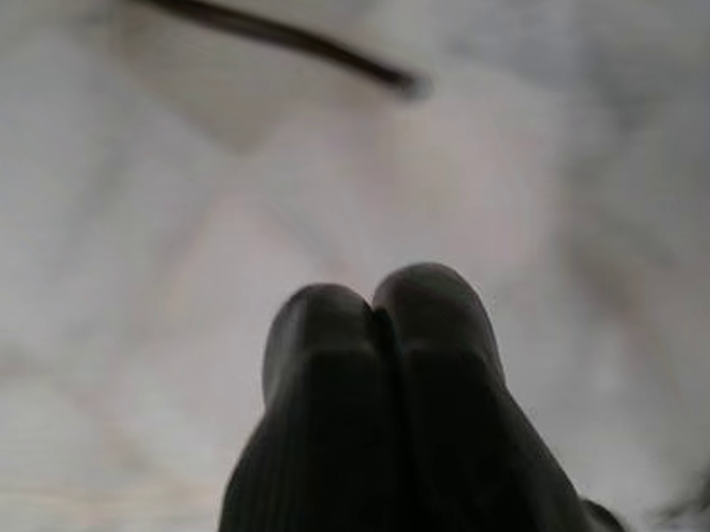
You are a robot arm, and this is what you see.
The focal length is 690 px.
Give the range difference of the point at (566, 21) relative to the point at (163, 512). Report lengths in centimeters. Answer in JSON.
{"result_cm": 10.0}
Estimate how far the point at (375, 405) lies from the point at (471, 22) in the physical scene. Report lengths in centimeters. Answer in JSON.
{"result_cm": 72.0}
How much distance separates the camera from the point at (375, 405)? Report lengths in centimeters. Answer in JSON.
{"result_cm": 6.7}
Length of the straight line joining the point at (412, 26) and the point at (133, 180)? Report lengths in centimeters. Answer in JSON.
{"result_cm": 33.3}
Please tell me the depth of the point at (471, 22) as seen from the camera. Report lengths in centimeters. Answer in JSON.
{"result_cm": 72.5}
